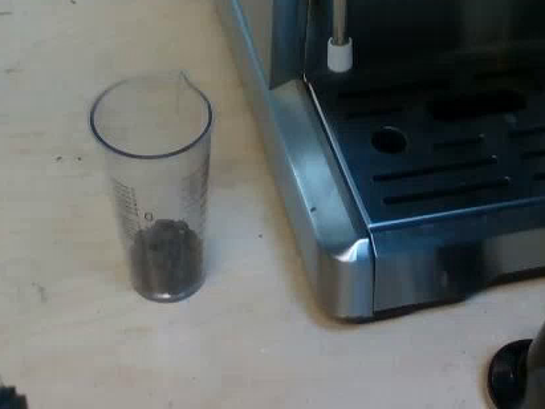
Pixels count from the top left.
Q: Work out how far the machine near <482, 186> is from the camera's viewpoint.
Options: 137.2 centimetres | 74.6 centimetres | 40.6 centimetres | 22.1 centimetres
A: 40.6 centimetres
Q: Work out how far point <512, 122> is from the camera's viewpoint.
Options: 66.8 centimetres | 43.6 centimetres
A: 43.6 centimetres
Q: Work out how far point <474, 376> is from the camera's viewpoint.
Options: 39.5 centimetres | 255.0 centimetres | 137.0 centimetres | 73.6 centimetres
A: 39.5 centimetres
